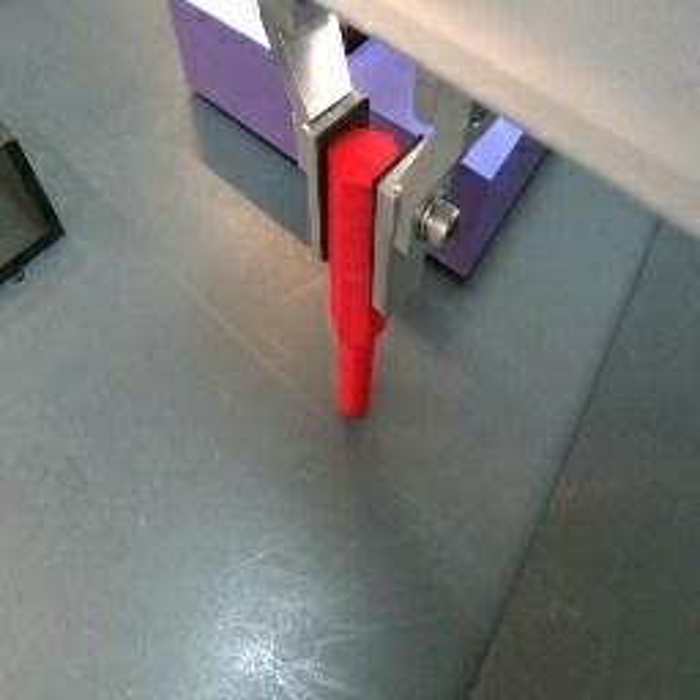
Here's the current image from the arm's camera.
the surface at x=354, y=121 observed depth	136 mm
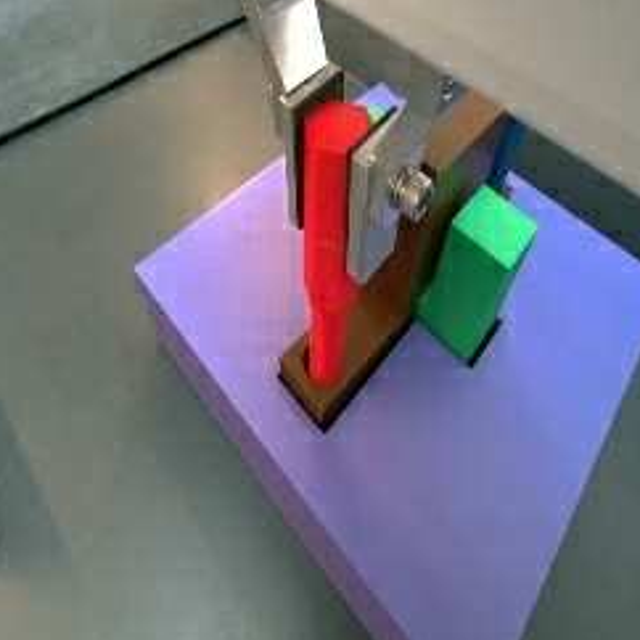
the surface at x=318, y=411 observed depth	191 mm
